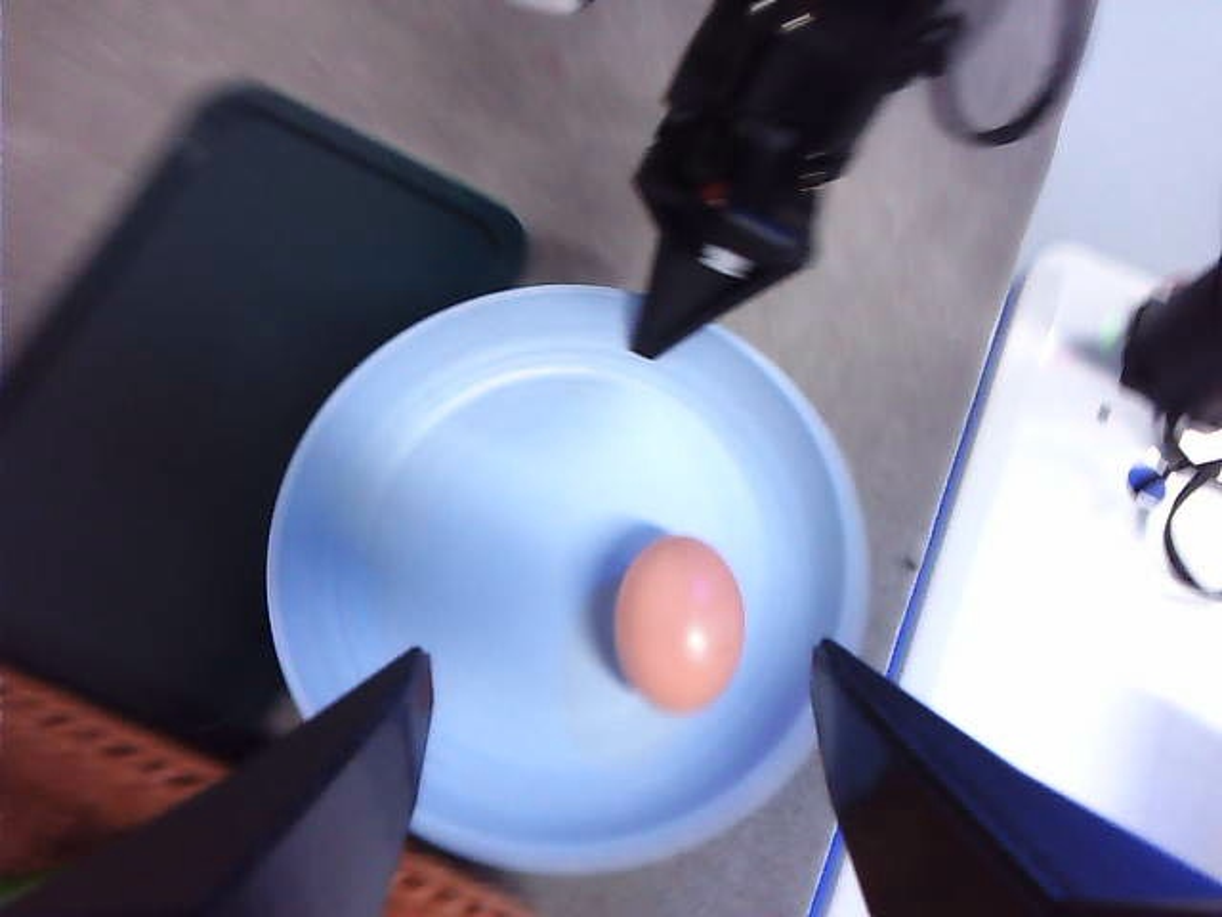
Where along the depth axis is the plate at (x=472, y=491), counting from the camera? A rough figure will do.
about 0.34m
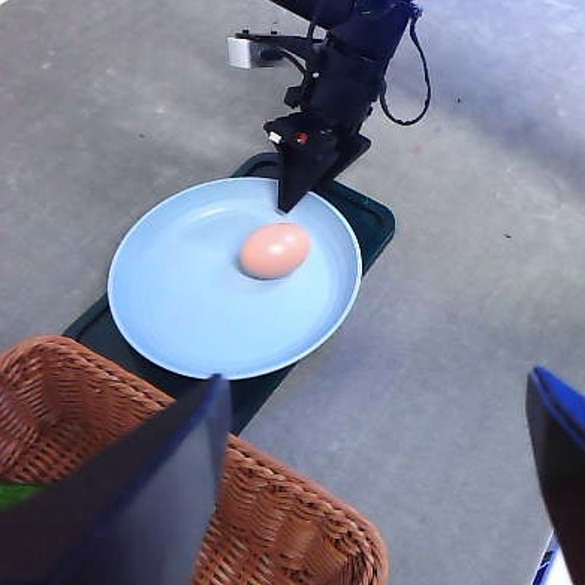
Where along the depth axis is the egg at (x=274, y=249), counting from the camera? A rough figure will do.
about 0.57m
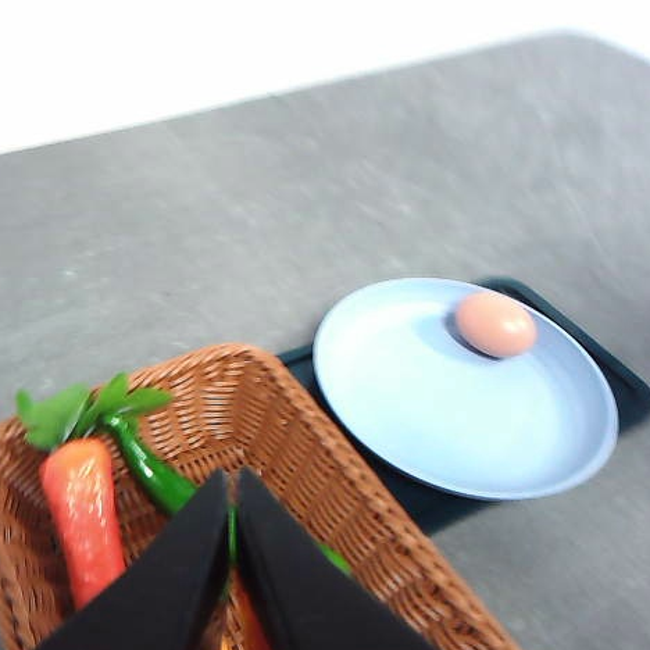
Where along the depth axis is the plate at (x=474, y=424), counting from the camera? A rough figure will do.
about 0.45m
